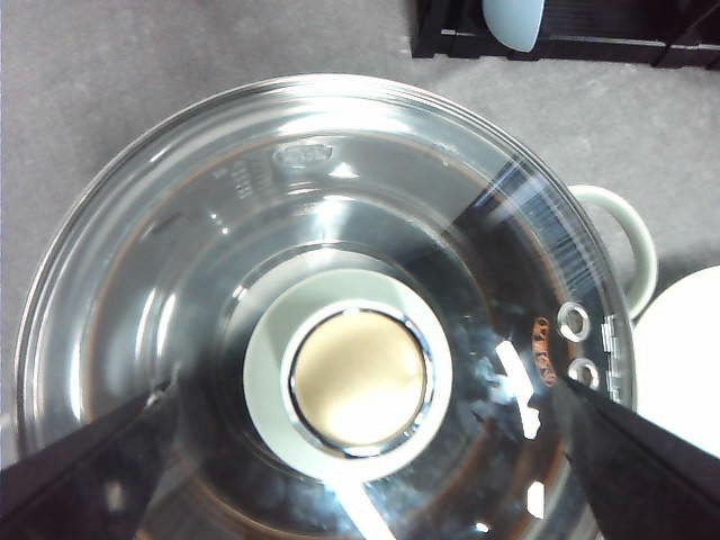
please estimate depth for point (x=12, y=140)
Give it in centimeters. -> 33.5
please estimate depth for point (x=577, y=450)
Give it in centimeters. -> 10.6
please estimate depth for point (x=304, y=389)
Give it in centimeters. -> 14.8
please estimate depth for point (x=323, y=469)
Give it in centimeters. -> 17.1
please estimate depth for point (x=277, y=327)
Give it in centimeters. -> 16.8
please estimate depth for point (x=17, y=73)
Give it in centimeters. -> 34.1
